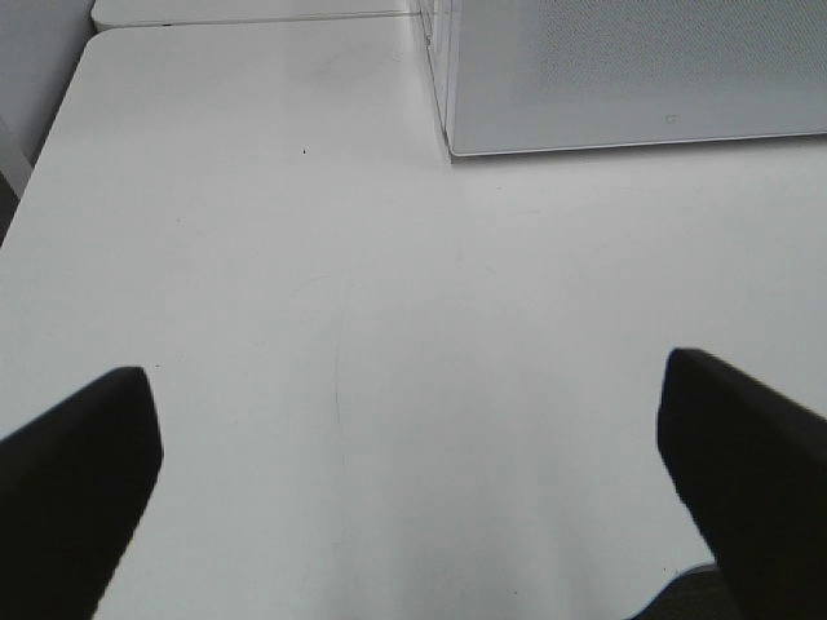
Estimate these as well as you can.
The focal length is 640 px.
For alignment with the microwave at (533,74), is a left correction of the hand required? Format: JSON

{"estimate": false}

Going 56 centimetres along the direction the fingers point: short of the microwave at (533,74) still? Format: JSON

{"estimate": false}

